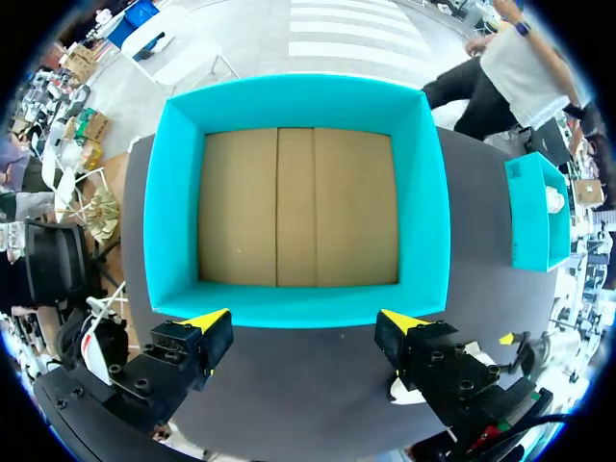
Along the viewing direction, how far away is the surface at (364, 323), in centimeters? About 19.7 cm.
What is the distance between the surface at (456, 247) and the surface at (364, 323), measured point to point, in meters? Around 0.300 m, point to point.
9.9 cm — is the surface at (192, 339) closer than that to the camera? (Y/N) Y
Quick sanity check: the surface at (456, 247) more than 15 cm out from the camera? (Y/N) Y
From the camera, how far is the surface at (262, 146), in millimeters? Close to 328 mm.
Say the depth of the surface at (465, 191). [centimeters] Roughly 34.2 cm.
